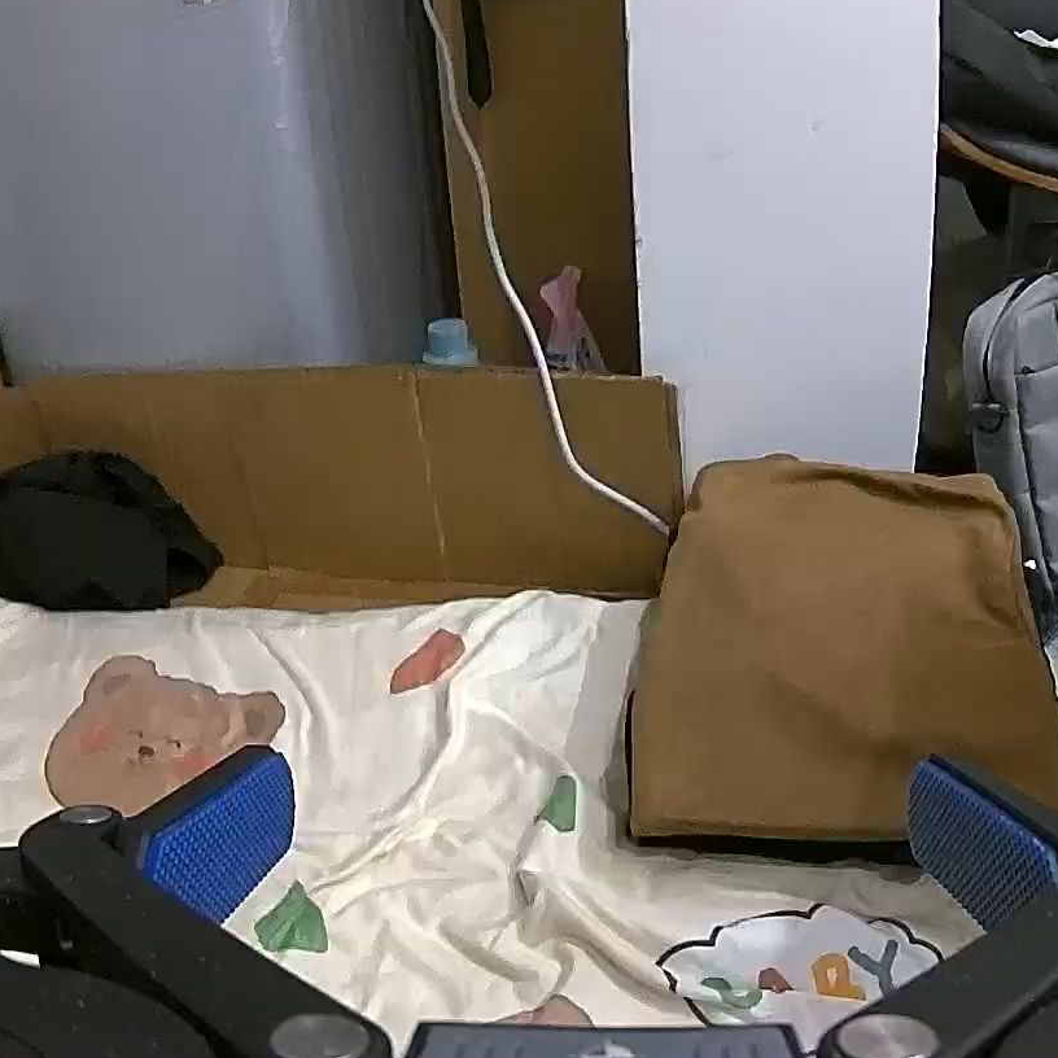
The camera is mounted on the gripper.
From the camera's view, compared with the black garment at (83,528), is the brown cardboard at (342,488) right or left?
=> Right
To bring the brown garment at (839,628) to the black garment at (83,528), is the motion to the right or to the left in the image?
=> Left
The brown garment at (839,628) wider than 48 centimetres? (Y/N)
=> N
